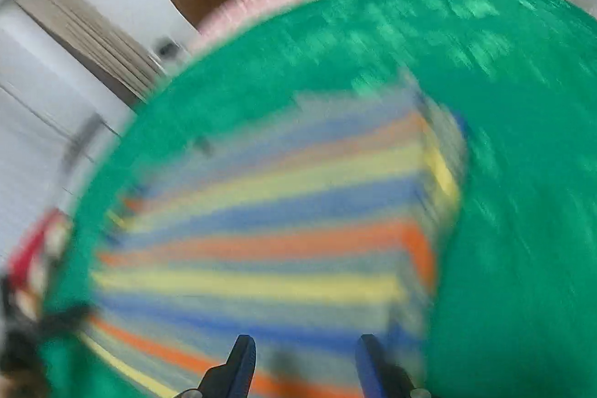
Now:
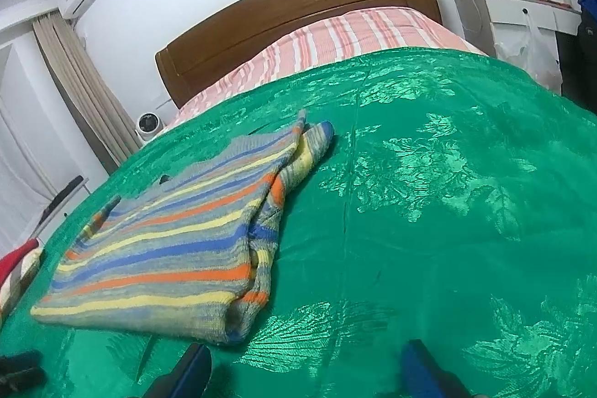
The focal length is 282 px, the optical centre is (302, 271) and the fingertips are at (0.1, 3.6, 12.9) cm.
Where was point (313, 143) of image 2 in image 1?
[448, 150]
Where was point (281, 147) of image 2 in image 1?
[398, 141]
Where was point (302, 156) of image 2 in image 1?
[438, 176]
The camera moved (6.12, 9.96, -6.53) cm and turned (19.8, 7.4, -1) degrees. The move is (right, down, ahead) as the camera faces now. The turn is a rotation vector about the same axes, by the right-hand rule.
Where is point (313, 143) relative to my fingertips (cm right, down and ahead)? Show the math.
Match in image 1: (448, 150)
Lens distortion: significant, but it mostly cancels in the depth
With the camera's turn undone = (448, 150) rotated by (-19.8, -7.4, 1) degrees = (396, 259)
Shift in y = 259 − 143 = 116 px
Pixels from centre = 259 − 271 = -12 px
Depth = (focal length × move down − pixels from centre × move ahead) ÷ shift = (282 × 9.96 − (-12) × (-6.53)) ÷ 116 = (2808.72 − 78.36) ÷ 116 = 2730.36 ÷ 116 = 23.5 cm
Right of the camera ≈ 0.9 cm
Down from the camera ≈ -11.5 cm
From the fingertips = (right, down, depth) − fingertips = (0.9, -11.5, 23.5) − (0.1, 3.6, 12.9) = (0.8, -15.1, 10.6) cm
Would the fingertips close on that exact spot? no
